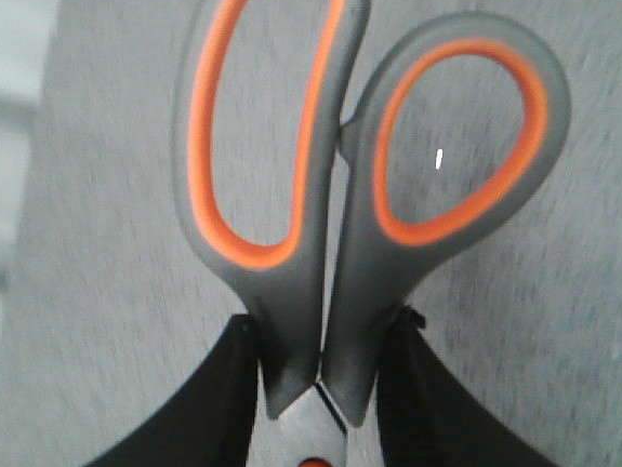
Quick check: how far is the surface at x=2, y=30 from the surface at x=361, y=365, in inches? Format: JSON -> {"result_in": 17.6}
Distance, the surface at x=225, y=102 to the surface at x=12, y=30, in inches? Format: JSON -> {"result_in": 8.0}
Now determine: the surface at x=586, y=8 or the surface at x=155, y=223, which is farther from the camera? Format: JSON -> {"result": "surface at x=155, y=223"}
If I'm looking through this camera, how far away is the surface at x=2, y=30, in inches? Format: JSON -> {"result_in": 16.7}
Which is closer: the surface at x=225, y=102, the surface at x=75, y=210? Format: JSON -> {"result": "surface at x=225, y=102"}
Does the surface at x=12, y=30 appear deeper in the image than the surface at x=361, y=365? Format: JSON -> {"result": true}
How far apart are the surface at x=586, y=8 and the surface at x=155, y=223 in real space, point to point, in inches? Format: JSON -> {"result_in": 11.8}
